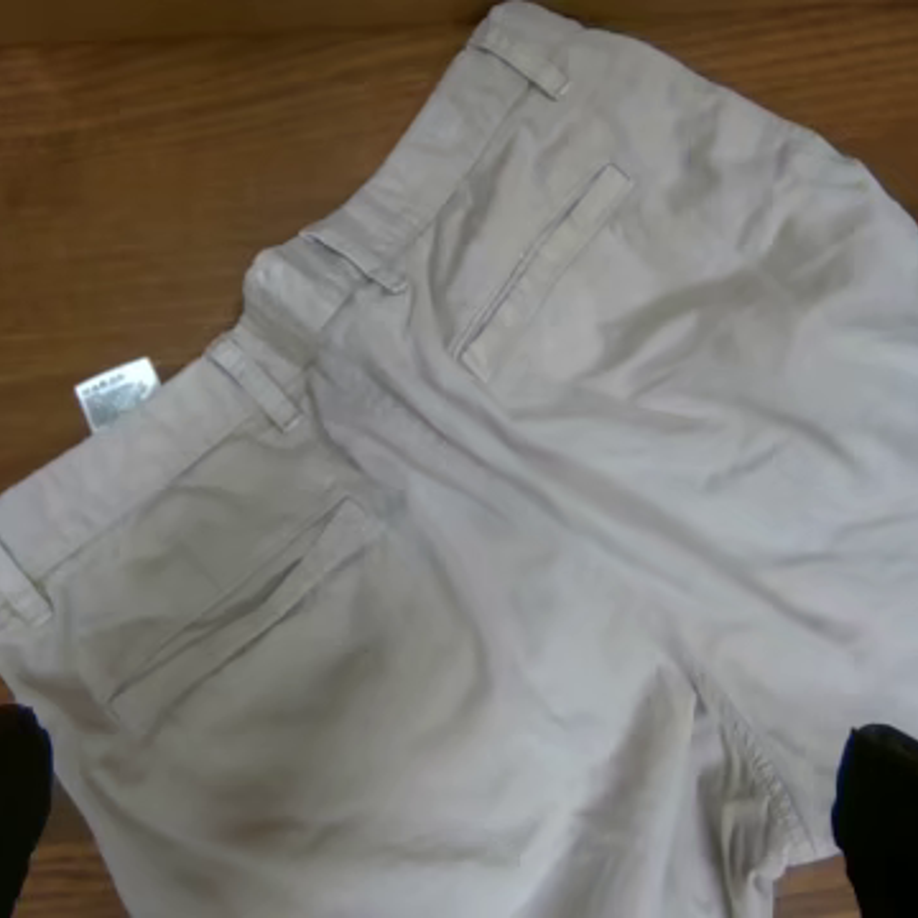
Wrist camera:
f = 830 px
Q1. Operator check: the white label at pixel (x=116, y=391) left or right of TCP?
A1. left

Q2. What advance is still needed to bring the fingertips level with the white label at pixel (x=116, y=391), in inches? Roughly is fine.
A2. ~12 inches

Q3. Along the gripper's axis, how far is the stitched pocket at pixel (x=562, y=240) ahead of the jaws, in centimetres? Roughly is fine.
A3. ~36 centimetres

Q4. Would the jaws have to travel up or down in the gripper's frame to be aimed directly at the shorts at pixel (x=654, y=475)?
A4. down

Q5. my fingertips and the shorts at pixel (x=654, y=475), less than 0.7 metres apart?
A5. yes

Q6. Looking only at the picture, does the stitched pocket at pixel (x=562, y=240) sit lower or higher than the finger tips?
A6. higher

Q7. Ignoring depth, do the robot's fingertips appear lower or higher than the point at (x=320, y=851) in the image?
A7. higher

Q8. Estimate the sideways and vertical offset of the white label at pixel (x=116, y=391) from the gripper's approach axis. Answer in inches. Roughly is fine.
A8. 6 inches to the left; 3 inches down

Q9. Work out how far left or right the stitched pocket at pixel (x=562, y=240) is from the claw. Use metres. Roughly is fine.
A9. 0.06 metres to the right

